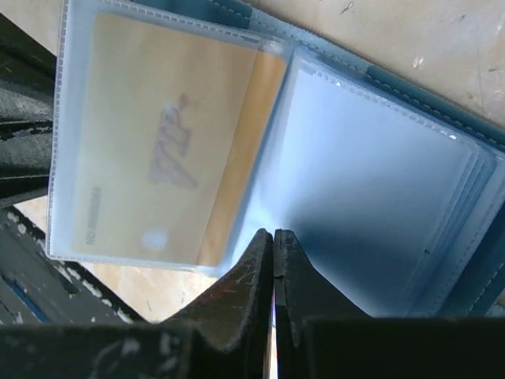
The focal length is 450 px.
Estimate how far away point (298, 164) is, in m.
0.14
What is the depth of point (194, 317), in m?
0.08
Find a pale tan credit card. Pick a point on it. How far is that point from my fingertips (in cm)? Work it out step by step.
Where the fingertips would meet: at (276, 237), depth: about 14.9 cm
Pale tan credit card: at (182, 88), depth: about 13.2 cm
Forward = object depth - fingertip depth = 13.2 - 14.9 = -1.7 cm
Right of the fingertips: about -2.7 cm
Down from the fingertips: about -4.6 cm
Total distance = sqrt(forward^2 + right^2 + down^2) = sqrt((-1.7)^2 + (-2.7)^2 + (-4.6)^2) = 5.6 cm
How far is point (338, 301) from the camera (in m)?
0.09
